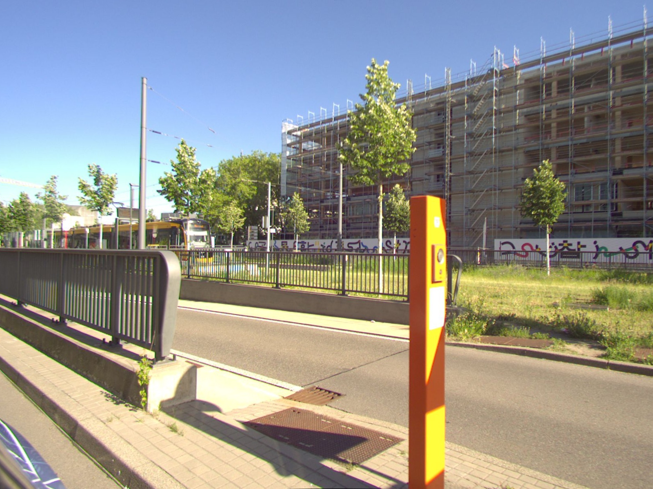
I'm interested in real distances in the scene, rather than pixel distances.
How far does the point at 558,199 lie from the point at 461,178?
26270 millimetres

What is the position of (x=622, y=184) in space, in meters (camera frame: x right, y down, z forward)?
(27.71, -5.43, 37.10)

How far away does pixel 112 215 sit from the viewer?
82.6 feet

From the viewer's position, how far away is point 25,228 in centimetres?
3773

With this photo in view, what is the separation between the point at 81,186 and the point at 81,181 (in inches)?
9.5

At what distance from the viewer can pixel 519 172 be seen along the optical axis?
138 ft

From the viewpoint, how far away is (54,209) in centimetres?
3047

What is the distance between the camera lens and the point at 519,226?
41.9 m

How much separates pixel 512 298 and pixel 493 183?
35760 millimetres

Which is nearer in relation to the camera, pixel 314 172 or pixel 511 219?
pixel 511 219

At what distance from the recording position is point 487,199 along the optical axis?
4436cm

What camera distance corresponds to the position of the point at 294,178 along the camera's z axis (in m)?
68.4

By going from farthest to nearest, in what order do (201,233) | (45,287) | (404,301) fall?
(201,233) → (404,301) → (45,287)

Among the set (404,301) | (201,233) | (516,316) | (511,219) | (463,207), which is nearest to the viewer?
(516,316)

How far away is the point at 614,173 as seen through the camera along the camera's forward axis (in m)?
35.8

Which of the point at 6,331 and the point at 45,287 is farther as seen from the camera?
the point at 6,331

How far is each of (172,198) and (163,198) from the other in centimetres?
34

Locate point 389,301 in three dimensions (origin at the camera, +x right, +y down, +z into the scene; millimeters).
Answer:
(1377, 1196, 8745)

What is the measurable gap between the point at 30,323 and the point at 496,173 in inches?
1771

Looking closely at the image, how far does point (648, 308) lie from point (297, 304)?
8738 mm

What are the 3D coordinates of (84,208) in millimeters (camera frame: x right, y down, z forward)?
(-13796, -1976, 23770)

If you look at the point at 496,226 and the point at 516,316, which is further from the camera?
the point at 496,226

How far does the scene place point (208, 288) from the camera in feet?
44.3
